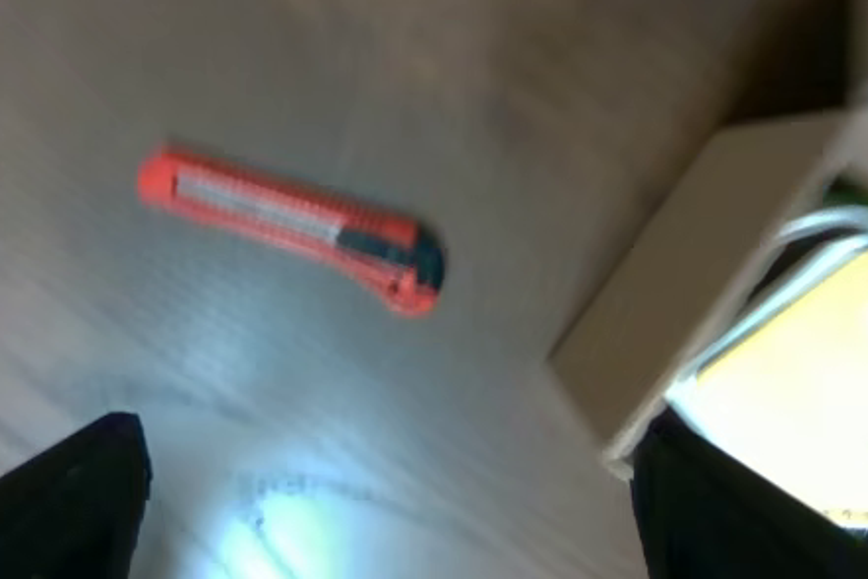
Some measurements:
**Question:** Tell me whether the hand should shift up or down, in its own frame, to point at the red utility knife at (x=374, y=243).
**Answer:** down

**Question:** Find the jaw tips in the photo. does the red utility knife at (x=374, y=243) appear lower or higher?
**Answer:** higher

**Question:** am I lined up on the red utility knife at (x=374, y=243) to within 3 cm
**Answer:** no

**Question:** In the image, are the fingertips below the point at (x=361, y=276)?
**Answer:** yes

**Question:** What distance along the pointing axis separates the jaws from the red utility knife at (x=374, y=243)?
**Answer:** 18.2 cm

